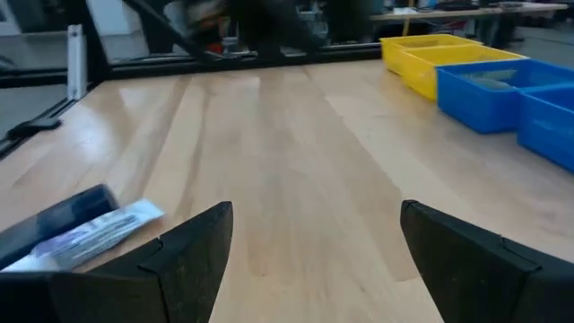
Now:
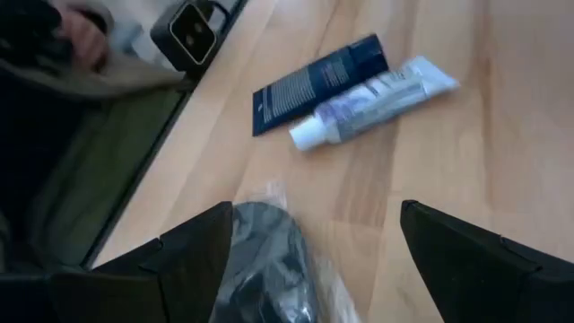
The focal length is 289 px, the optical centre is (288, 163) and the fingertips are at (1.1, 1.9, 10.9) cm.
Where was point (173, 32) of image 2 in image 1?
out of view
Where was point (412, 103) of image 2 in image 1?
[131, 229]
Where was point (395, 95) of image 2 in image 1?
[112, 226]
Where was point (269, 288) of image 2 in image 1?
out of view
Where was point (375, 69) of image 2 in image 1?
[99, 210]
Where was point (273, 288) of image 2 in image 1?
out of view
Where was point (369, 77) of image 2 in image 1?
[94, 216]
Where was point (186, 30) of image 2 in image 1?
out of view
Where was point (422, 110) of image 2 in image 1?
[141, 233]
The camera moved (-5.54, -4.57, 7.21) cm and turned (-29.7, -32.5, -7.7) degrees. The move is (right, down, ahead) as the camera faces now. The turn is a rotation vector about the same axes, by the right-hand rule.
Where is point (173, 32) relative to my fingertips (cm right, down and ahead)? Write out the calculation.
In image 1: out of view, so can't triangulate
Estimated depth ≈ 24.0 cm
Right of the camera = (x − centre x) × depth ÷ focal length = (173 − 288) × 24.0 ÷ 289 = -9.6 cm
Down from the camera = (y − centre y) × depth ÷ focal length = (32 − 163) × 24.0 ÷ 289 = -10.9 cm
From the fingertips = (right, down, depth) − fingertips = (-9.6, -10.9, 24.0) − (1.1, 1.9, 10.9) = (-10.7, -12.8, 13.1) cm
Is that point where the fingertips would close? no
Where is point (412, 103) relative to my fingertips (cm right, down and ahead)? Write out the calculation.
In image 1: (131, 229)
Lens distortion: small
Corrected for the turn = (131, 229) rotated by (29.7, 32.5, 7.7) degrees = (313, 64)
Disparity in x = 313 − 412 = -99 px
Pixels from centre = 313 − 288 = 25 px
Depth = (focal length × move right − pixels from centre × move ahead) ÷ disparity = (289 × (-5.54) − 25 × 7.21) ÷ (-99) = (-1601.06 − 180.25) ÷ (-99) = -1781.31 ÷ (-99) = 18.0 cm
Right of the camera = (x − centre x) × depth ÷ focal length = (412 − 288) × 18.0 ÷ 289 = 7.7 cm
Down from the camera = (y − centre y) × depth ÷ focal length = (103 − 163) × 18.0 ÷ 289 = -3.7 cm
From the fingertips = (right, down, depth) − fingertips = (7.7, -3.7, 18.0) − (1.1, 1.9, 10.9) = (6.6, -5.6, 7.1) cm
Is that point where the fingertips would close? no
